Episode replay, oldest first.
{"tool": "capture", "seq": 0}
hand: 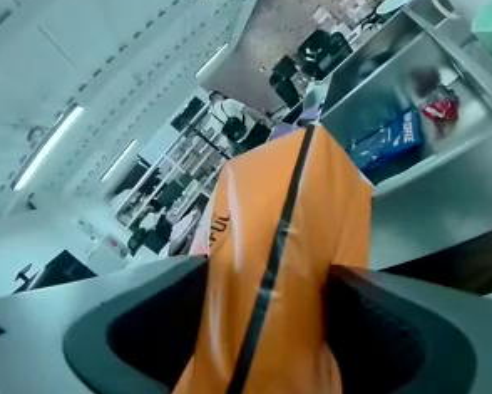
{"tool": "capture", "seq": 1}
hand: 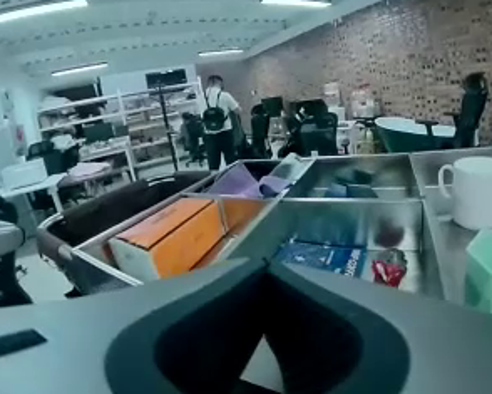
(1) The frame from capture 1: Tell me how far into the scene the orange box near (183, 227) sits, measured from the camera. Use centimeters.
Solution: The distance from the camera to the orange box near (183, 227) is 39.5 cm.
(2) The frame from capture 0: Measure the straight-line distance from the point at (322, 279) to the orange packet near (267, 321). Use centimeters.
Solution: As the crow flies, the point at (322, 279) to the orange packet near (267, 321) is 2.7 cm.
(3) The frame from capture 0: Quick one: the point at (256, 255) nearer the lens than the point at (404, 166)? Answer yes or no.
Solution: yes
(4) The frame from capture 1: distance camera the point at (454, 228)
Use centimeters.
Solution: The range from the camera to the point at (454, 228) is 33.1 cm.
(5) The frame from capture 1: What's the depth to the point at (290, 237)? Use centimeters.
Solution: From the lens, the point at (290, 237) is about 40.7 cm away.
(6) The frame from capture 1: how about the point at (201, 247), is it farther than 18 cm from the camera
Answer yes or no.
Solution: yes
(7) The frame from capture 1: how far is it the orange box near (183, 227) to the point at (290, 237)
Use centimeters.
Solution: Taking depth into account, the orange box near (183, 227) and the point at (290, 237) are 16.6 cm apart.
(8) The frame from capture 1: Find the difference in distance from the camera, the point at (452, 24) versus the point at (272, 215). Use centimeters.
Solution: From the camera, the point at (452, 24) is more distant than the point at (272, 215) by 165.8 cm.
